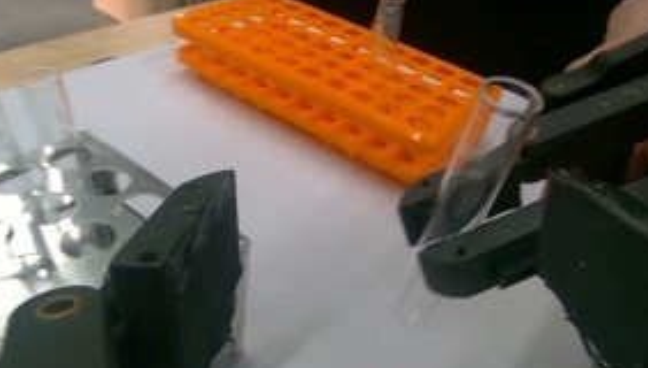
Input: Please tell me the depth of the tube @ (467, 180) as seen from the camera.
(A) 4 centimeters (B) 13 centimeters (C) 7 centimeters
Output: (B)
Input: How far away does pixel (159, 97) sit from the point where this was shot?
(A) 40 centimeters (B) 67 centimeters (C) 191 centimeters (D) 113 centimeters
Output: (A)
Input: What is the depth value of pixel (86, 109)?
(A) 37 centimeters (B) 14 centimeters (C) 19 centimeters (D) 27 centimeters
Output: (A)
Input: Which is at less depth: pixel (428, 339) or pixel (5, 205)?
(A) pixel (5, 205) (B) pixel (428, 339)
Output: (A)
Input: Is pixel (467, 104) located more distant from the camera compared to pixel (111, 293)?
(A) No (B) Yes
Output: (B)
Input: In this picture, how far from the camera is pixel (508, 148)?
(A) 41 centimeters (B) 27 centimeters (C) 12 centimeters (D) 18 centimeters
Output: (C)
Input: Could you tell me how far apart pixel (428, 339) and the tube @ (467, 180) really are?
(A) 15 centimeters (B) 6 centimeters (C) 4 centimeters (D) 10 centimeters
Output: (A)
